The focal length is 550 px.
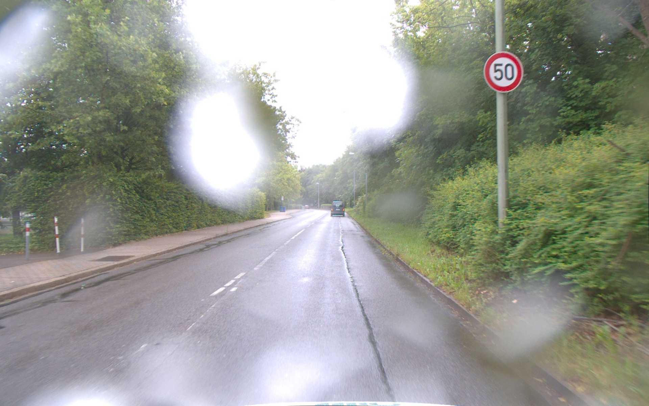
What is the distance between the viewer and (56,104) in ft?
61.4

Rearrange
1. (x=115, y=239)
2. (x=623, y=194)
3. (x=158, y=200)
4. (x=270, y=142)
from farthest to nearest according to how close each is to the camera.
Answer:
(x=270, y=142) > (x=158, y=200) > (x=115, y=239) > (x=623, y=194)

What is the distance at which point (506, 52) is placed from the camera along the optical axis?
27.0 ft

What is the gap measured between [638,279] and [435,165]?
15.5 m

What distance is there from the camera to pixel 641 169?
210 inches

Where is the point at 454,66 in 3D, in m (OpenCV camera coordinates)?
(1.88, -1.92, 8.27)

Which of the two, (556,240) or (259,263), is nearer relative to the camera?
(556,240)

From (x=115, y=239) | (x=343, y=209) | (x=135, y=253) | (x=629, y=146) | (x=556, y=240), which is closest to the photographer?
(x=629, y=146)

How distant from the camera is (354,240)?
21671 mm

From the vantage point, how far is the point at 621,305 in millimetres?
5893

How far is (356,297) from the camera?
872 centimetres

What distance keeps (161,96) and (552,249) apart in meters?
15.2

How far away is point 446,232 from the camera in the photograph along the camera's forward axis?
1378 centimetres

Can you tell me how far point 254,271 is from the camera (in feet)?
38.9

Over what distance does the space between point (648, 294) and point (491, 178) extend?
20.1ft

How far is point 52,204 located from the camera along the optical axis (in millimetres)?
18661

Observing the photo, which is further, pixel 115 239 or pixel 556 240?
pixel 115 239

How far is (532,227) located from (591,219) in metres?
1.41

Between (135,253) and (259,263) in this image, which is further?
(135,253)

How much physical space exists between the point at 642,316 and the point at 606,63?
13484 mm

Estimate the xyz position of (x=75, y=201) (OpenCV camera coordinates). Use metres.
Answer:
(-8.63, 0.05, 18.52)

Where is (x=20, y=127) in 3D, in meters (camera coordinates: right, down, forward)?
(-10.07, -2.25, 17.78)

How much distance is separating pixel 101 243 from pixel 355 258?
9.39 meters
